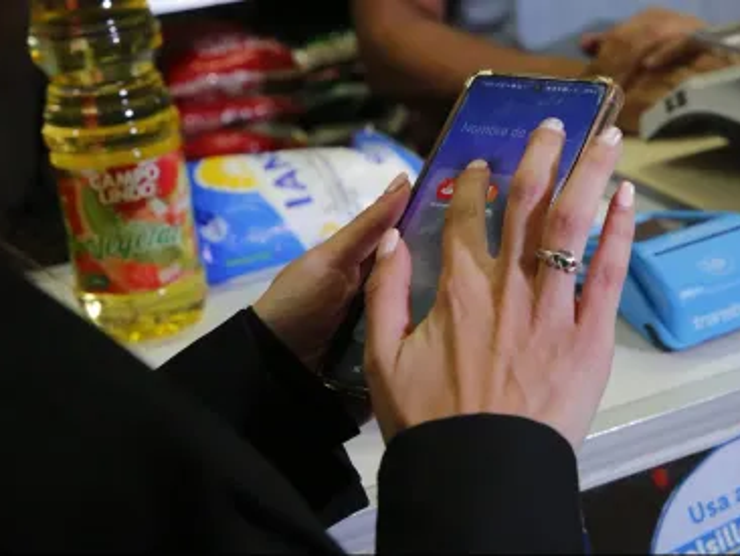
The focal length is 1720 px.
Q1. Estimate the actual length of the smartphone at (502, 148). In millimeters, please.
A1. 191

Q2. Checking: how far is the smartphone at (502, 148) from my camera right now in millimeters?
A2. 845

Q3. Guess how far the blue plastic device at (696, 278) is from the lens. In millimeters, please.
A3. 965

